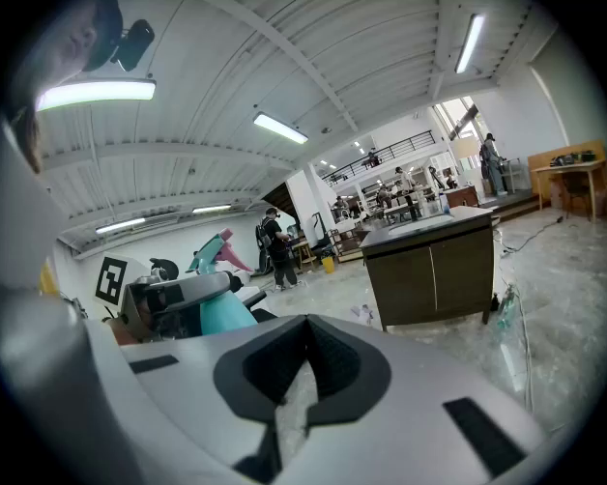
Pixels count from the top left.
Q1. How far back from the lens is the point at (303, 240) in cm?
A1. 458

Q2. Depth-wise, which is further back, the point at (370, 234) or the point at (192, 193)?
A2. point at (192, 193)

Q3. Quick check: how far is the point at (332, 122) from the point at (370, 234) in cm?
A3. 274

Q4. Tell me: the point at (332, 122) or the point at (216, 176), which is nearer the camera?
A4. point at (332, 122)

